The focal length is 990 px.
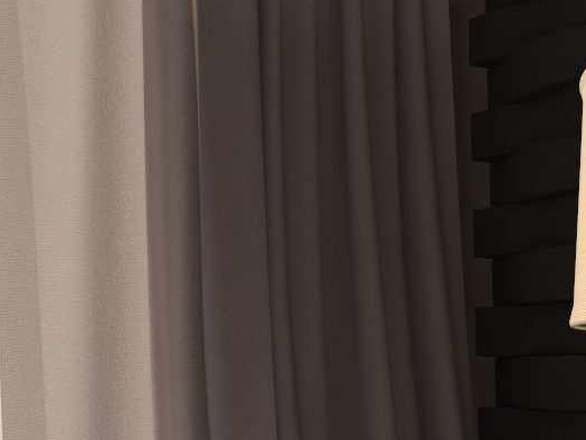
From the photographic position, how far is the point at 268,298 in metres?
1.73

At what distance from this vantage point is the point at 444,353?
76.3 inches

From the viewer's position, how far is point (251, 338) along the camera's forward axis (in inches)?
67.1

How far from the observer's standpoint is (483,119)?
79.3 inches

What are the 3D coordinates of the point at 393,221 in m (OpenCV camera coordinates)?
(0.20, 0.00, 1.97)

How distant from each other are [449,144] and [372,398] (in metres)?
0.61

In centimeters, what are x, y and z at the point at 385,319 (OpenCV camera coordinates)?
(17, 18, 183)

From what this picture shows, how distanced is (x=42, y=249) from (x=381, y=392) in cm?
65

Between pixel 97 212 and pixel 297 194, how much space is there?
41 cm

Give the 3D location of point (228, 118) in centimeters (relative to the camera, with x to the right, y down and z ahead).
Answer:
(-11, -18, 178)

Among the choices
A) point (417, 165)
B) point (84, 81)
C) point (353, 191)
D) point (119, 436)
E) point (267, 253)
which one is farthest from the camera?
point (417, 165)

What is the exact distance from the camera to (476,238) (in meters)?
2.00

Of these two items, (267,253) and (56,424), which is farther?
(267,253)

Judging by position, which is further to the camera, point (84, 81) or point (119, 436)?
point (84, 81)

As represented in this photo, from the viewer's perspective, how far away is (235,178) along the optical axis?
176 cm

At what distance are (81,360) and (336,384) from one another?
53 cm

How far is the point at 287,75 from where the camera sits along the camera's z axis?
1.92 m

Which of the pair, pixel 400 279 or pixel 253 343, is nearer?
pixel 253 343

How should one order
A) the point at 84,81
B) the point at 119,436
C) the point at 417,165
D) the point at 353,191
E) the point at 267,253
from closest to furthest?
1. the point at 119,436
2. the point at 84,81
3. the point at 267,253
4. the point at 353,191
5. the point at 417,165

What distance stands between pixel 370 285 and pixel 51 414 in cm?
63

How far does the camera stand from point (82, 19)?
1.67 meters

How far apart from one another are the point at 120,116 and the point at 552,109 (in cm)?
82

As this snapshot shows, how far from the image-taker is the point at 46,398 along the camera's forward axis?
1.53 metres
